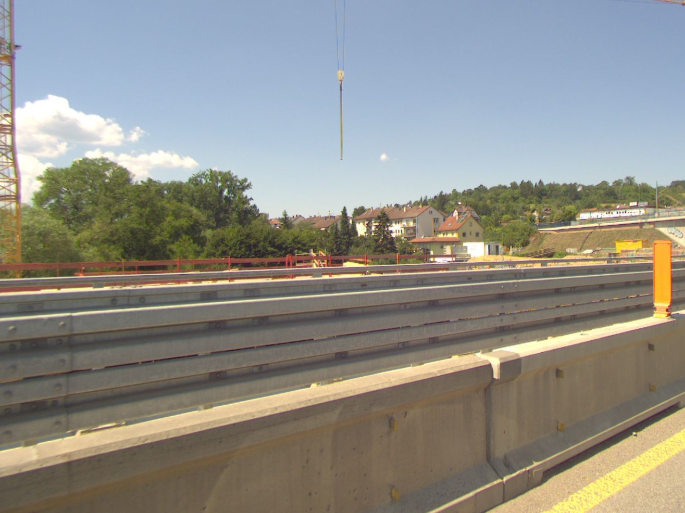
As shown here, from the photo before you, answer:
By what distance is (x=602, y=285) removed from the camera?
625 cm

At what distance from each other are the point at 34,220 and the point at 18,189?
22.8m

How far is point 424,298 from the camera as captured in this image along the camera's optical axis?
14.9 feet

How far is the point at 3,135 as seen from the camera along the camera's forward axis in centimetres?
3641

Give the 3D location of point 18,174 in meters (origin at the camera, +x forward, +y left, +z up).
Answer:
(35.99, 21.25, 5.25)

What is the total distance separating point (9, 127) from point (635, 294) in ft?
131

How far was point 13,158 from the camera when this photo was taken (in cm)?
3594

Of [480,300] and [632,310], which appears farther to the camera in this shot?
[632,310]

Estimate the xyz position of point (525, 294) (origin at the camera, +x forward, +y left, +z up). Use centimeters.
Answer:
(536, -196, -39)

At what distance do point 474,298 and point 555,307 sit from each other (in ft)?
4.12

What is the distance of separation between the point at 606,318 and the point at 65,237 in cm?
5973

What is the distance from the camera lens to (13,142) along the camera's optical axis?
36.0m

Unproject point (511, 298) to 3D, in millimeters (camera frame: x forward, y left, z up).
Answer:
(5184, -1746, -416)

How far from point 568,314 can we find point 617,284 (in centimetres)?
123

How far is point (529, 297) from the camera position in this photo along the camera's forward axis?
5.32 m

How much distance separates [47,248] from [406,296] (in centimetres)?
6482

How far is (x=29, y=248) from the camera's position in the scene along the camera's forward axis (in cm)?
5422

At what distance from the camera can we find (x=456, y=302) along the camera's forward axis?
187 inches

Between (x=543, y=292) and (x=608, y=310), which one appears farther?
(x=608, y=310)

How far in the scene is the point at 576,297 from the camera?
5811mm

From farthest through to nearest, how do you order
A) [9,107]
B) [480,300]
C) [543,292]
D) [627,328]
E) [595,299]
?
1. [9,107]
2. [627,328]
3. [595,299]
4. [543,292]
5. [480,300]

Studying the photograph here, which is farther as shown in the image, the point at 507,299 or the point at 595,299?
the point at 595,299

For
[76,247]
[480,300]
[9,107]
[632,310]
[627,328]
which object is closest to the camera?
[480,300]
